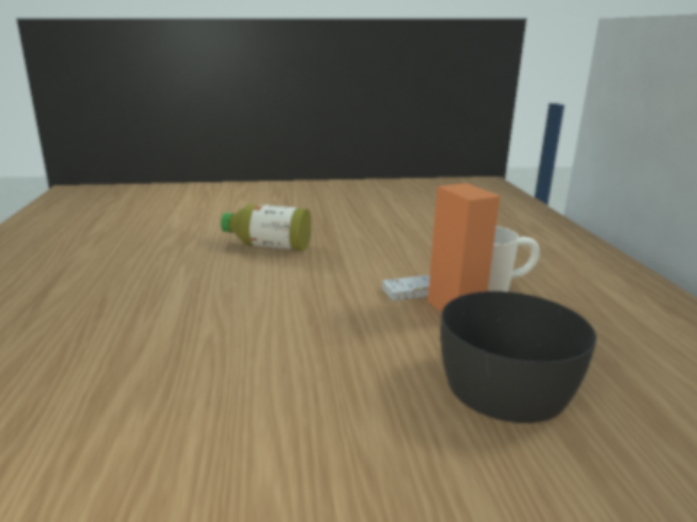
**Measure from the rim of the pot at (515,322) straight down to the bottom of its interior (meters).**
approximately 0.064 m

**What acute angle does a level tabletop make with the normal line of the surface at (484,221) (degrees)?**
approximately 0°

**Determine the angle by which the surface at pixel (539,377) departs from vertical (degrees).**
approximately 4°

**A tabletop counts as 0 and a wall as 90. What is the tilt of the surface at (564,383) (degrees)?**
approximately 83°

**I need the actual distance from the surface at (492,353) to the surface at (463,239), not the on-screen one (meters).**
approximately 0.119 m

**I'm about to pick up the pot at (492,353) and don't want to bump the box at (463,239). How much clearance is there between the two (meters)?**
approximately 0.056 m

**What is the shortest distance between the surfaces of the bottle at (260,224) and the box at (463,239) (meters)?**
approximately 0.213 m

